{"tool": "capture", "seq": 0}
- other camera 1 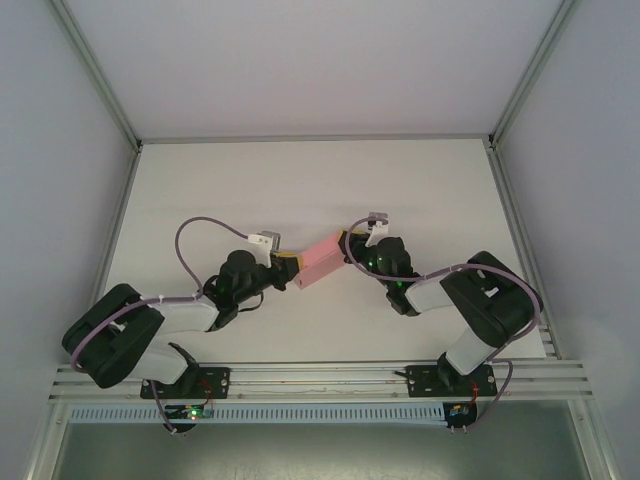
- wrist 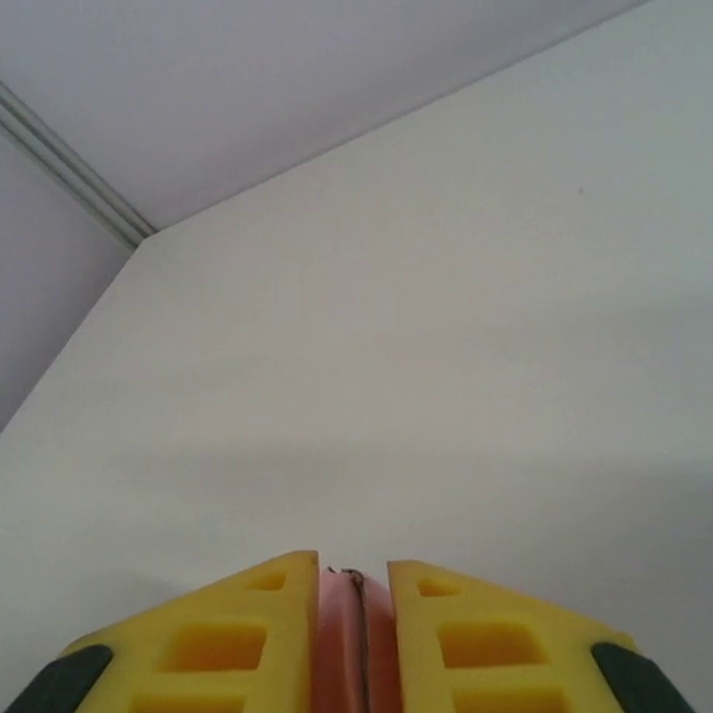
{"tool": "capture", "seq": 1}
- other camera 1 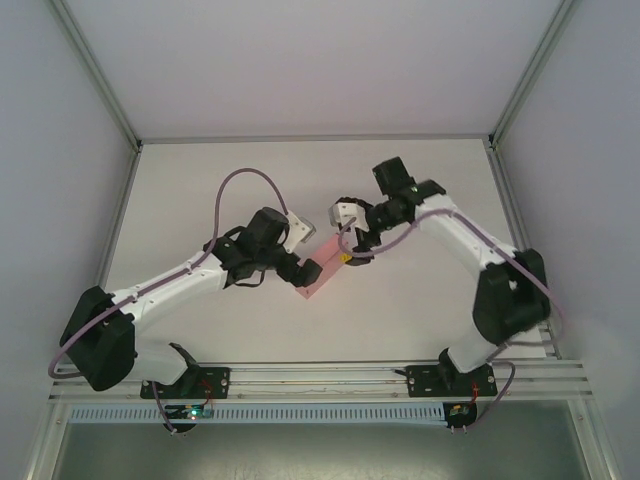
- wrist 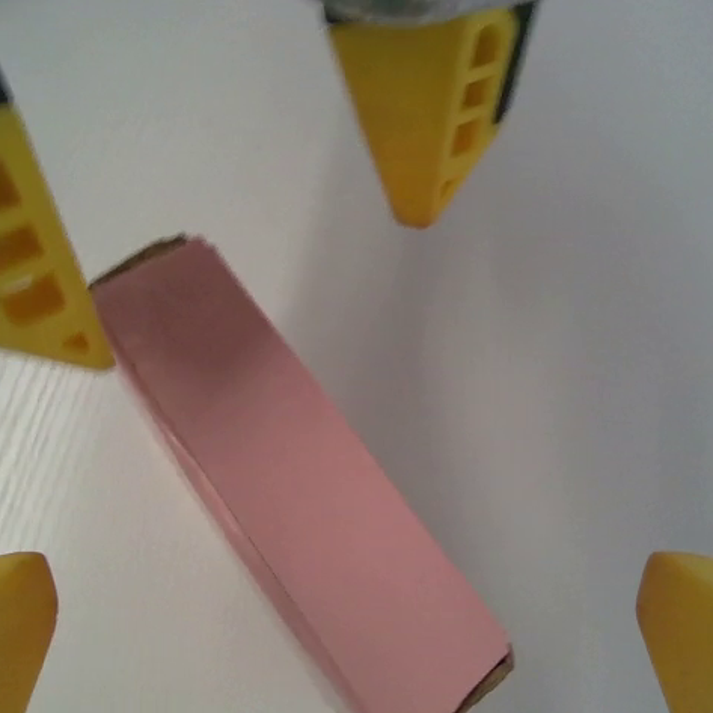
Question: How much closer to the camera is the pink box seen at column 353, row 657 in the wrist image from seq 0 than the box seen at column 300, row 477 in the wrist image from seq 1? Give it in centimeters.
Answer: 7.4 centimeters

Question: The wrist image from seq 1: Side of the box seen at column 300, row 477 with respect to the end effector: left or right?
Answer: left

